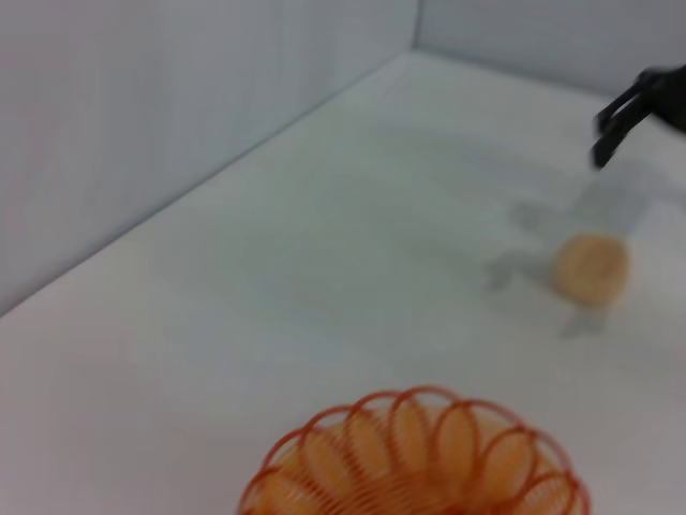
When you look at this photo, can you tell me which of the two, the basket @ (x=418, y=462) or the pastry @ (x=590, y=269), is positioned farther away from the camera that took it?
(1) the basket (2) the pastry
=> 2
